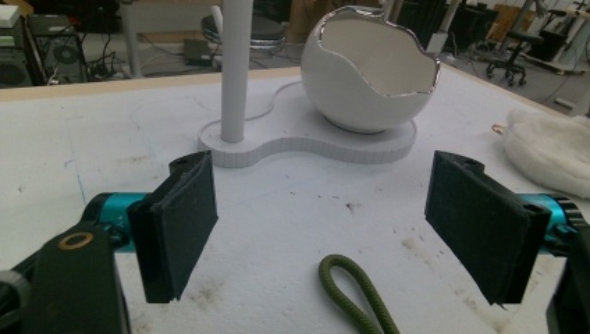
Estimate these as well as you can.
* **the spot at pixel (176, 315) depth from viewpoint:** 15.5 cm
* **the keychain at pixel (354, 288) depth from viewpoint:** 18.4 cm
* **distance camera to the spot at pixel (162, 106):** 31.7 cm
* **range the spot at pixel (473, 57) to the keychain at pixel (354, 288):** 413.0 cm
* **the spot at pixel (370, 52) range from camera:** 34.4 cm
